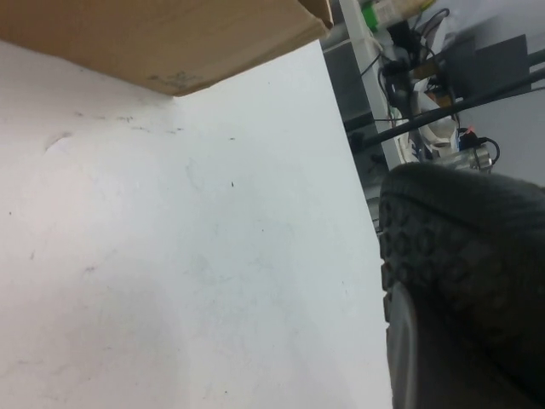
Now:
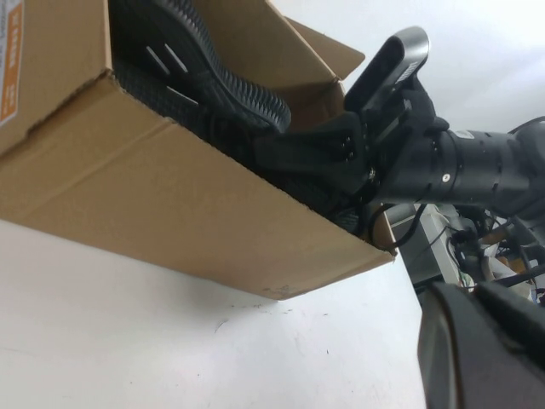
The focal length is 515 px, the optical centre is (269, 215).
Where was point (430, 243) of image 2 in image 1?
[361, 73]
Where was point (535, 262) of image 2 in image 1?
[460, 98]
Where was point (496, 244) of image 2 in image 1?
[427, 79]
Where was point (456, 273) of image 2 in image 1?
[385, 107]
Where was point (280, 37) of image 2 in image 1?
out of view
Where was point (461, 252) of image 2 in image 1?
[392, 85]
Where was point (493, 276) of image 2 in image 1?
[420, 112]
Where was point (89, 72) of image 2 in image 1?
out of view
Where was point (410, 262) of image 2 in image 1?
[337, 95]
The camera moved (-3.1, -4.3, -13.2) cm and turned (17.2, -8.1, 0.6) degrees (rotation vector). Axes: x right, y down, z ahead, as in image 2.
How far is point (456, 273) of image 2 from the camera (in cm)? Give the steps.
Same point in image 1: (385, 107)
Lens distortion: small
Without the rotation = (385, 107) rotated by (-17.2, 8.1, -0.6) degrees = (462, 261)
Disparity in y = 261 - 273 = -12 px
Pixels from centre = 261 - 215 = 46 px
Depth = (focal length · move down - pixels from centre · move ahead) / disparity = (515 · (-4.3) - 46 · (-13.2)) / (-12) = (-2214.5 - (-607.2)) / (-12) = -1607.3 / (-12) = 133.9 cm
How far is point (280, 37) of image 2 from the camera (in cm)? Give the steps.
Same point in image 1: out of view, so can't triangulate
Estimated depth ≈ 47.3 cm
